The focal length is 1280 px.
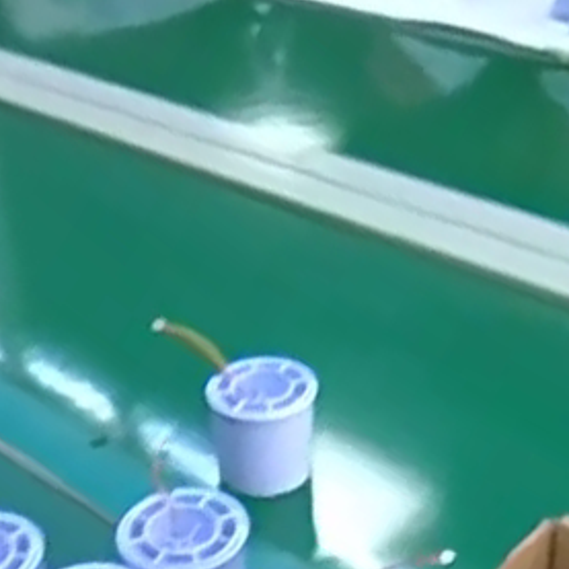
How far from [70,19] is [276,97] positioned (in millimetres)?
292

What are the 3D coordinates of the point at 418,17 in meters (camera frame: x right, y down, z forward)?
(0.138, -0.277, 1.396)

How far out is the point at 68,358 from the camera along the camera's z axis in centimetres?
214.3

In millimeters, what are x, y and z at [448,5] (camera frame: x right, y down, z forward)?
(169, -287, 1386)

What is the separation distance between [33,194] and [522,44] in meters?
1.076

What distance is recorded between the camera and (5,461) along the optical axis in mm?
689

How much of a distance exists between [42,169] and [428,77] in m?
0.751

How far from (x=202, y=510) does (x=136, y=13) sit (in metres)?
1.126

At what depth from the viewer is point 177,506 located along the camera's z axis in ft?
1.829

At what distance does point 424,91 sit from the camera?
5.142 feet

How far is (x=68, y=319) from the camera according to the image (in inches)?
84.36

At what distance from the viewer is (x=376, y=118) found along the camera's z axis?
163.3 cm

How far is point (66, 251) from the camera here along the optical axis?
209.0 centimetres

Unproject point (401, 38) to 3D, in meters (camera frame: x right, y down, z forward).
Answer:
(0.132, -0.278, 1.515)

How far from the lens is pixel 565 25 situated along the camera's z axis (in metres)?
1.243

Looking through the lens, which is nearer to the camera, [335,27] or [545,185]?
[335,27]

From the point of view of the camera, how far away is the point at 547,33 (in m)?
1.242

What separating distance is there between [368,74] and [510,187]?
0.978 ft

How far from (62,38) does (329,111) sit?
1.190ft
